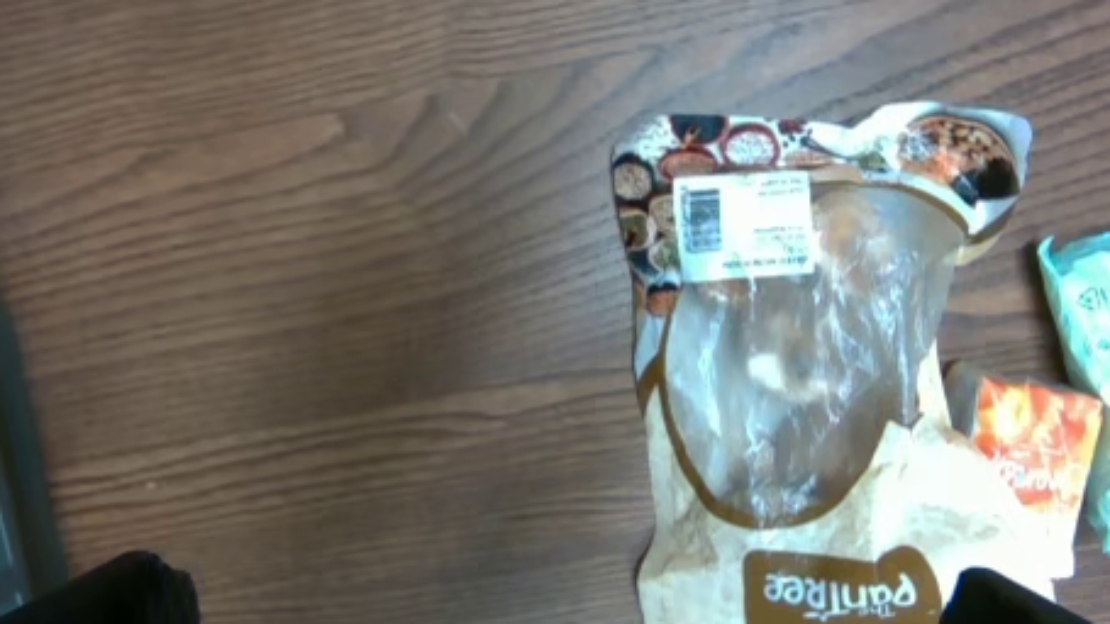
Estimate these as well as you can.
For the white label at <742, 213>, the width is 5 cm.
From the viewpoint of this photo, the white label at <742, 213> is 29 cm away.
